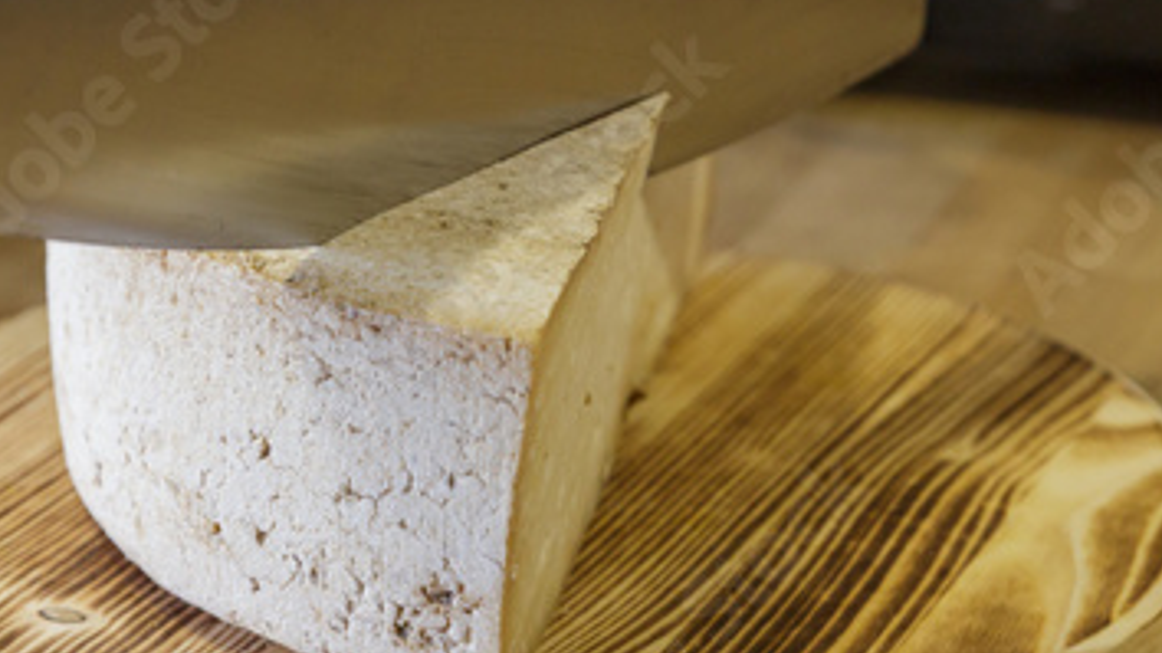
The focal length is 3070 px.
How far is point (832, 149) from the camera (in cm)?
104.2
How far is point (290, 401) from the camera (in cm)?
67.3
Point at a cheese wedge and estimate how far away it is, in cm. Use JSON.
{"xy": [379, 408], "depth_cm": 66.3}
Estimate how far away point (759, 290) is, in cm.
88.6
